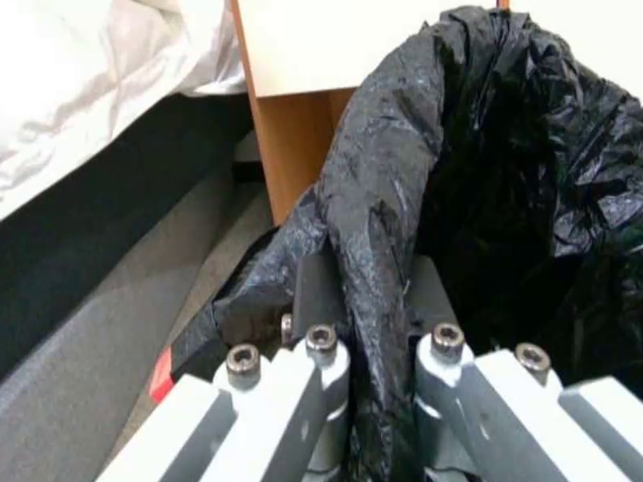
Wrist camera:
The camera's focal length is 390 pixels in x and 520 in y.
[INFO] distance from camera to the spot at [100, 72]: 428 mm
[INFO] camera depth of the spot at [20, 26]: 357 mm
[INFO] camera depth of the spot at [105, 214]: 512 mm
[INFO] distance between the spot at [302, 152] and the spot at [474, 103]: 664 mm
[INFO] the spot at [317, 135] vs the spot at [378, 0] nearer camera: the spot at [378, 0]
